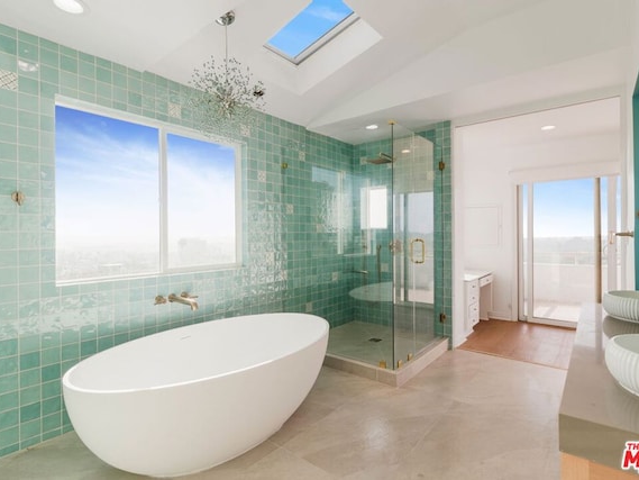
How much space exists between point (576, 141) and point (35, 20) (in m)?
5.50

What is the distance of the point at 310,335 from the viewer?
2787 millimetres

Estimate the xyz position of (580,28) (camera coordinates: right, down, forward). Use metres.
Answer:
(1.77, -1.43, 2.42)

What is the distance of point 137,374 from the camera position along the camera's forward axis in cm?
227

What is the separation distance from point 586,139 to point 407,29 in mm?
3211

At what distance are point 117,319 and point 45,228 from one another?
0.75 metres

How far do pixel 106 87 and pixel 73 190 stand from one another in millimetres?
748

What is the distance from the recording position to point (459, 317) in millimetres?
4014

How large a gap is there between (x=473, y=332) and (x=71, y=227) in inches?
174

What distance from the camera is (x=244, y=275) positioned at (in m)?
3.32

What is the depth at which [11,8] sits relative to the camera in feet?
6.27

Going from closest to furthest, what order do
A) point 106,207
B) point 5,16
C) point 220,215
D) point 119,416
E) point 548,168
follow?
1. point 119,416
2. point 5,16
3. point 106,207
4. point 220,215
5. point 548,168

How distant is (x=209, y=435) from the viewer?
179 centimetres

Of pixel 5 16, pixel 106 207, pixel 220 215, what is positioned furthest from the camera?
pixel 220 215

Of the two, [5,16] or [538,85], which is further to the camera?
[538,85]

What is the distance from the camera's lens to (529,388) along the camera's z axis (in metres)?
2.91

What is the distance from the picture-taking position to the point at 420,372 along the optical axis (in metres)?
3.28

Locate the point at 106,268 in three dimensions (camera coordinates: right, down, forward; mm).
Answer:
(-1564, 205, 2577)

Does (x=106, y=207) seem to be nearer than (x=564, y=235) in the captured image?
Yes

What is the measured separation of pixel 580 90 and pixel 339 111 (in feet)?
6.79

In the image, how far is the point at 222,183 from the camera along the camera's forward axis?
131 inches

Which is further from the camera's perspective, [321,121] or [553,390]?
[321,121]

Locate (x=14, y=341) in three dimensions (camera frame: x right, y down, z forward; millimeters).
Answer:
(-1790, 592, 2055)
